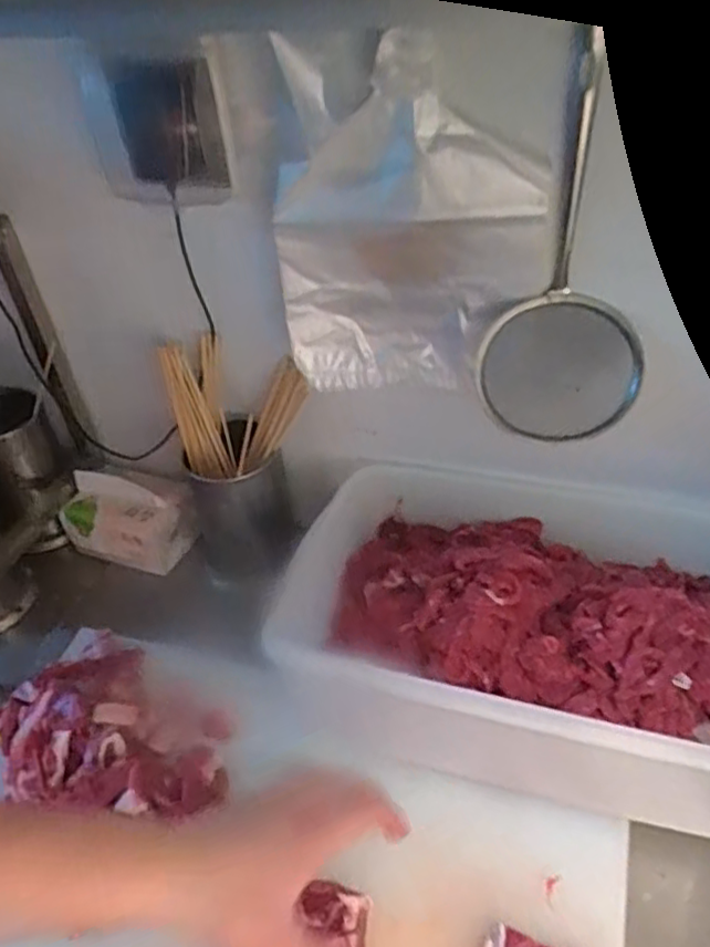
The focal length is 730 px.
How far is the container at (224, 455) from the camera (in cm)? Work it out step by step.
Edge pixels: (208, 333), (264, 571)
Physical span ≈ 26.0 cm
Apparent span = √((264 - 208)² + (571 - 333)²) = 244 px
Distance from the camera = focal length × physical span / apparent span = 730 × 26.0 / 244 = 77.8 cm
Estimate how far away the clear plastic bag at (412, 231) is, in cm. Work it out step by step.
Edge pixels: (409, 29), (409, 382)
Physical span ≈ 26.2 cm
Apparent span = 382 - 29 = 353 px
Distance from the camera = focal length × physical span / apparent span = 730 × 26.2 / 353 = 54.2 cm
